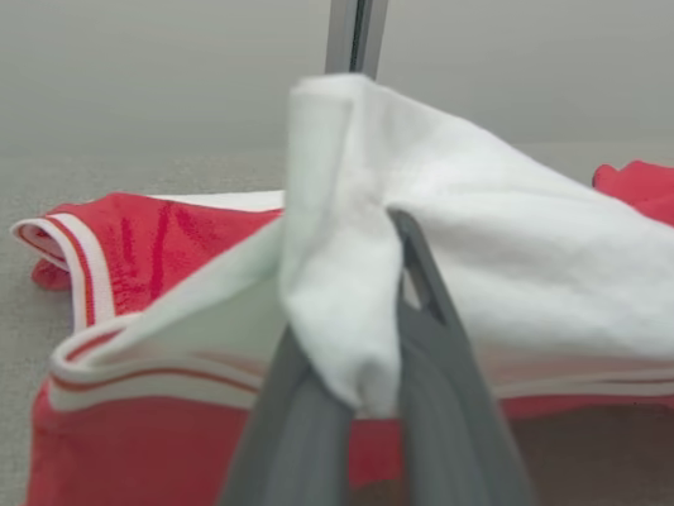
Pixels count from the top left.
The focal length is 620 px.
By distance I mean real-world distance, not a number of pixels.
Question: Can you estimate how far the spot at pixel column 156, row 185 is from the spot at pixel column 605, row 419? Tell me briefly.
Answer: It's about 0.263m.

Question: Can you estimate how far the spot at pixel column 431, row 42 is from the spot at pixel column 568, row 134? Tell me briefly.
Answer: It's about 0.252m.

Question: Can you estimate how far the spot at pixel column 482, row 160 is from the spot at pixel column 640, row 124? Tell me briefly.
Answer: It's about 0.821m.

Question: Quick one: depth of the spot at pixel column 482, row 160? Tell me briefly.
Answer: It's roughly 0.122m from the lens.

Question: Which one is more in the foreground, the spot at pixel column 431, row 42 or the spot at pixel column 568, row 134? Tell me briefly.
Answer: Closer: the spot at pixel column 431, row 42

